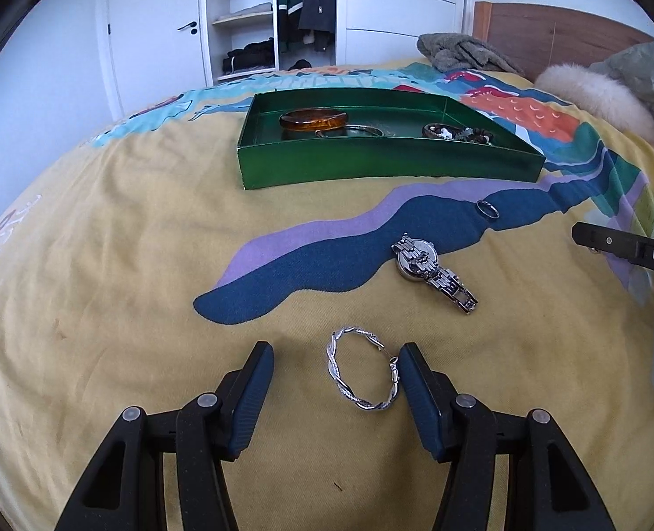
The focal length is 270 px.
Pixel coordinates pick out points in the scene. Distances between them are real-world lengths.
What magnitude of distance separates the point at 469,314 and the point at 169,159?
0.310 m

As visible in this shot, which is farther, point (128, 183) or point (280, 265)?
point (128, 183)

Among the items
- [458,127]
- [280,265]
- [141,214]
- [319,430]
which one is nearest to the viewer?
[319,430]

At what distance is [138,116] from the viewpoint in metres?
0.534

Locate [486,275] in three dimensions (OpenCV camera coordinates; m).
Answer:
(0.090, 0.005, 0.134)

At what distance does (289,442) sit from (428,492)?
0.183 ft

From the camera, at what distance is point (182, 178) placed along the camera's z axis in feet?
0.700

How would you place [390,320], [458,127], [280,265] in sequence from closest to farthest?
1. [390,320]
2. [280,265]
3. [458,127]

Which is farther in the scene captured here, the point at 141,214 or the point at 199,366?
the point at 141,214

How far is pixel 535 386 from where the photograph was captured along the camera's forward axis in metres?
0.089

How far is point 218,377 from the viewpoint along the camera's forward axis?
0.333 feet

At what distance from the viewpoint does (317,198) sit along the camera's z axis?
0.593 ft

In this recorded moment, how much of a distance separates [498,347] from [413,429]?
57mm

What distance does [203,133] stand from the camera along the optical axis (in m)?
0.299

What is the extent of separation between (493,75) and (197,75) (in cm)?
197.8

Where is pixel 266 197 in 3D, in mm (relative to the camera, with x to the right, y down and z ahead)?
(-43, -48, 185)

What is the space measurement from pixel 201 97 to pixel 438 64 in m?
0.697

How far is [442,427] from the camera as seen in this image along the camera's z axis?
0.204ft

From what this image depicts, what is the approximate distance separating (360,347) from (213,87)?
865mm

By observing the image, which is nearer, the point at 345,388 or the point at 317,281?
the point at 345,388

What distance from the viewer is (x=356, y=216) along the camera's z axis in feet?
0.542

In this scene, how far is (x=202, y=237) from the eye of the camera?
16.0 cm

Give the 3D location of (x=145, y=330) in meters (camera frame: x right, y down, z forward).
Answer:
(-0.095, 0.033, 0.116)
